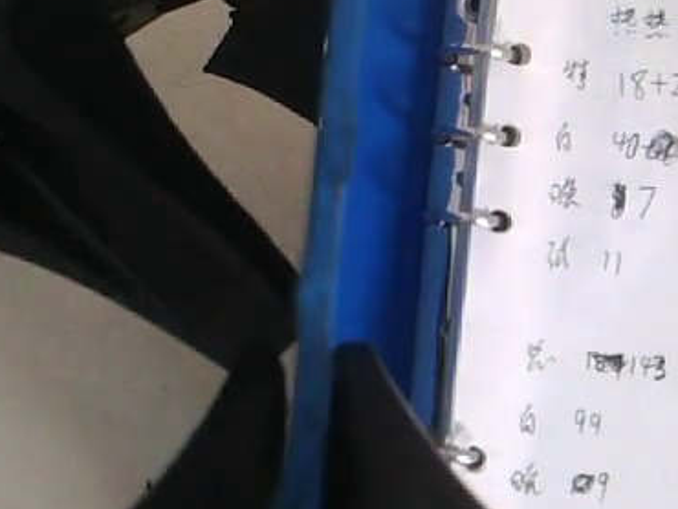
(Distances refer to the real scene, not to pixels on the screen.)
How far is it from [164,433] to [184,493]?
184 mm

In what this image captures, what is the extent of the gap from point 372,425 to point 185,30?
0.849ft

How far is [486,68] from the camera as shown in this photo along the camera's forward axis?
16.8 cm

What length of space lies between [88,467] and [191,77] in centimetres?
13.7

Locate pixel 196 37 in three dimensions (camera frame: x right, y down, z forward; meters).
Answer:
(-0.052, -0.080, 0.325)

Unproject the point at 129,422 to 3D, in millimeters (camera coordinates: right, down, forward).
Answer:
(-60, 47, 262)

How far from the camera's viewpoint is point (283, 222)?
0.947ft

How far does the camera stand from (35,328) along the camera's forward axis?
0.276 meters

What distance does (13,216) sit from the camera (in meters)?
0.141

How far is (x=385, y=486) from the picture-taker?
0.084m

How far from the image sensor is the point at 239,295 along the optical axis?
5.41 inches

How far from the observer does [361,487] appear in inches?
3.32

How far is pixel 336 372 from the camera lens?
10.7cm

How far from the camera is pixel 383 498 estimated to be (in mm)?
82

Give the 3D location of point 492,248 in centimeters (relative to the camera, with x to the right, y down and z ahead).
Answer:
(2.9, -0.1, 17.1)
